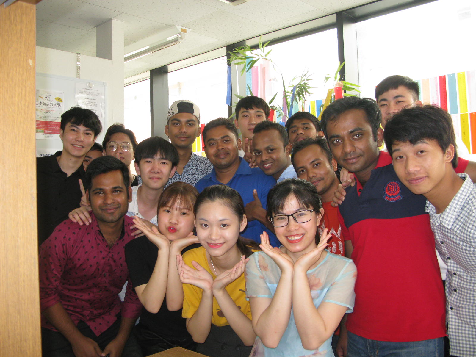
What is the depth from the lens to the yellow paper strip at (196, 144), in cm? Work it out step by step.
Edge pixels: (199, 135), (200, 151)
Real size across the line of sight ≈ 24.4 cm
Size in pixels = √((200 - 199)² + (151 - 135)²) = 16 px
Focal length ≈ 360 px
Distance from the camera = focal length × real size / size in pixels = 360 × 24.4 / 16 = 549.0 cm
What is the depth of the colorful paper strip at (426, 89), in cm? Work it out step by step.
Edge pixels: (425, 78), (426, 104)
Real size across the line of sight ≈ 23.4 cm
Size in pixels = √((426 - 425)² + (104 - 78)²) = 26 px
Distance from the camera = focal length × real size / size in pixels = 360 × 23.4 / 26 = 324.0 cm
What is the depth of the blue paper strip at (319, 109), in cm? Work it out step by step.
Edge pixels: (316, 99), (317, 117)
Real size across the line of sight ≈ 19.1 cm
Size in pixels = √((317 - 316)² + (117 - 99)²) = 18 px
Distance from the camera = focal length × real size / size in pixels = 360 × 19.1 / 18 = 382.0 cm
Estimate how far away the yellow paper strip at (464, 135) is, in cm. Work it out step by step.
Edge pixels: (466, 113), (469, 153)
Real size across the line of sight ≈ 35.3 cm
Size in pixels = √((469 - 466)² + (153 - 113)²) = 40 px
Distance from the camera = focal length × real size / size in pixels = 360 × 35.3 / 40 = 317.7 cm
